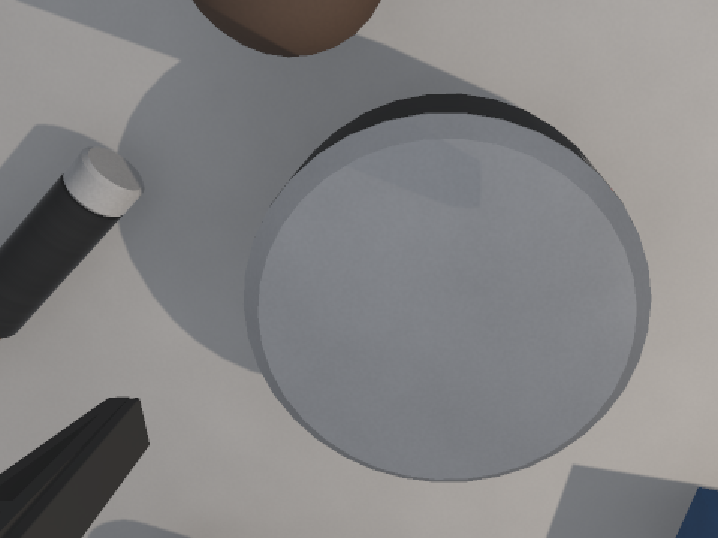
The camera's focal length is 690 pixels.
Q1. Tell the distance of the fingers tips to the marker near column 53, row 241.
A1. About 11.3 cm

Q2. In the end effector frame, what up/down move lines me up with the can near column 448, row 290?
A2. 0.1 cm up

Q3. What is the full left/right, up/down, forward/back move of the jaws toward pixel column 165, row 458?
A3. 8.6 cm to the left, 6.5 cm down, 7.9 cm forward

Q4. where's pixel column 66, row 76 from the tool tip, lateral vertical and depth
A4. 9.2 cm to the left, 3.9 cm up, 7.6 cm forward

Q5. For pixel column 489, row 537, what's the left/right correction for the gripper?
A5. 0.6 cm to the right

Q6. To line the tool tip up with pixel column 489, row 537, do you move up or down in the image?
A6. Down

